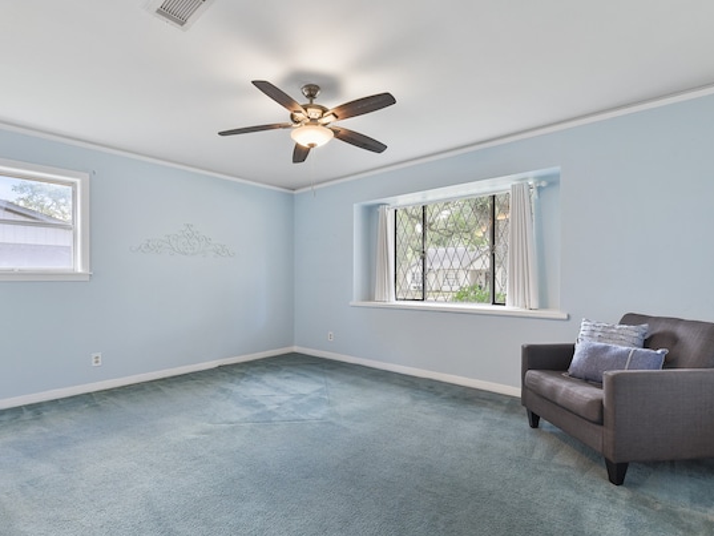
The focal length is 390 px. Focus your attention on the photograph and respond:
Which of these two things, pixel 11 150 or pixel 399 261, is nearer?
pixel 11 150

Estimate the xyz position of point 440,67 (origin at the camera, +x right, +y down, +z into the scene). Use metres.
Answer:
(0.53, -1.29, 2.56)

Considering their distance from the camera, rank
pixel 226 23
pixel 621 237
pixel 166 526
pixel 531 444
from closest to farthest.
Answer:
1. pixel 166 526
2. pixel 226 23
3. pixel 531 444
4. pixel 621 237

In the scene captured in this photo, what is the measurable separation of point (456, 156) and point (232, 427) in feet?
11.1

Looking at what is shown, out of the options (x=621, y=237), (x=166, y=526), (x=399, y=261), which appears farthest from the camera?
(x=399, y=261)

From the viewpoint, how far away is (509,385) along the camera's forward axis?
3.81 m

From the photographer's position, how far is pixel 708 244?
9.52 ft

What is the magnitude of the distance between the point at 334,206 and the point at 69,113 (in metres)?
3.09

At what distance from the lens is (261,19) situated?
205 cm

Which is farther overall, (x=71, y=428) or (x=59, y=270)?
(x=59, y=270)

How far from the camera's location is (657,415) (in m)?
2.18

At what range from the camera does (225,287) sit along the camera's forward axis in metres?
5.04

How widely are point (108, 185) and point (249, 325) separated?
7.81ft

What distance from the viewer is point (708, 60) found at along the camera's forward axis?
258cm

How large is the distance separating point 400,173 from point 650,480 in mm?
3573

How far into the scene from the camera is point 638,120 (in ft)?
10.5

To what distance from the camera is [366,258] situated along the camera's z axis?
5.40 m

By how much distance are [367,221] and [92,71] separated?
3503 millimetres

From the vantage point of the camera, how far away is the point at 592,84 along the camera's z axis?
285cm

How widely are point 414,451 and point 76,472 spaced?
205 centimetres

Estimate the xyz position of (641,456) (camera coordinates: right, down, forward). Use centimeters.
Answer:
(154, 102, 218)

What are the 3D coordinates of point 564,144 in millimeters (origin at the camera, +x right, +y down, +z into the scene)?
(1826, -1093, 3567)
